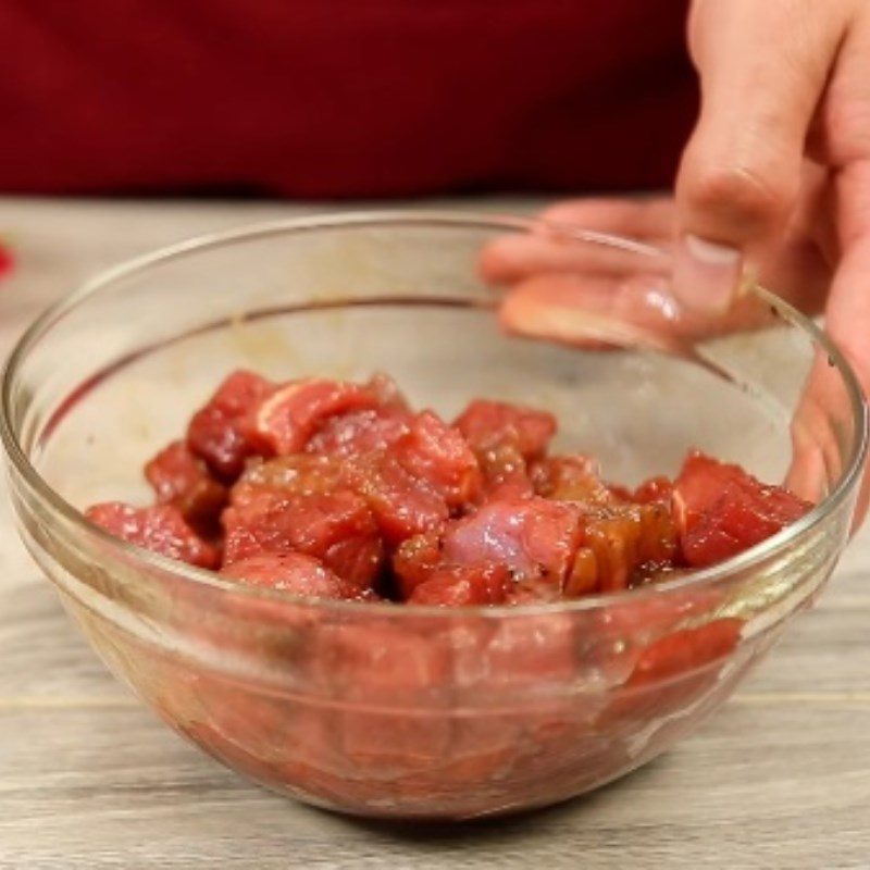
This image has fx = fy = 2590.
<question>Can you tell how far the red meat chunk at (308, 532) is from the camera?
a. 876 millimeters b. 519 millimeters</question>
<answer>b</answer>
